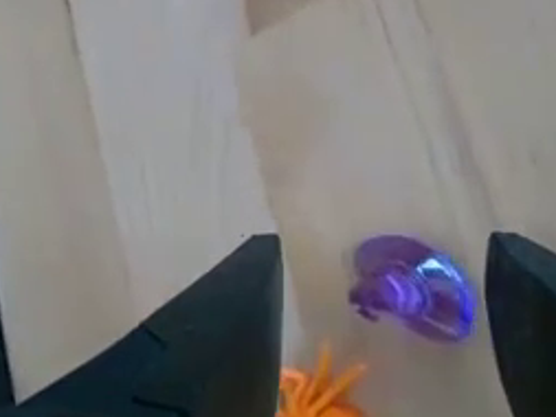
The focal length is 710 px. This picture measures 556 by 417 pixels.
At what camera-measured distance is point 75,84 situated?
18.2cm

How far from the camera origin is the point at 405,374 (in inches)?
5.06

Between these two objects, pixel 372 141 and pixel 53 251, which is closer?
pixel 372 141

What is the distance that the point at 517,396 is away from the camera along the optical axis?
0.10m

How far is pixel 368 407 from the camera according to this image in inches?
5.25

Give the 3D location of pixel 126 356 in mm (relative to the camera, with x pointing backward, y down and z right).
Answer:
(-70, 14, -14)

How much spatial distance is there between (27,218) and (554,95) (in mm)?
139

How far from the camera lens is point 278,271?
0.322ft

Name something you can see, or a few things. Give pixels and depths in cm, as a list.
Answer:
- purple trinket [412,290]: 12.6 cm

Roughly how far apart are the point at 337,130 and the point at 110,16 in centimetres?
7.2

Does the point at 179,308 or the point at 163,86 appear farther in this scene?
the point at 163,86

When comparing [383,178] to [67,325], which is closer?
[383,178]

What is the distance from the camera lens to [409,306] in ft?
0.42

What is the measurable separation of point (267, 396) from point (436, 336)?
4.1cm

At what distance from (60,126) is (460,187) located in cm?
10.9

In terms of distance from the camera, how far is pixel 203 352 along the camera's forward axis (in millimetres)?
70

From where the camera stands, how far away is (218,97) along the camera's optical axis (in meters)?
0.15

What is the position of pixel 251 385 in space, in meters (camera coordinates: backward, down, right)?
(-0.085, 0.020, -0.003)
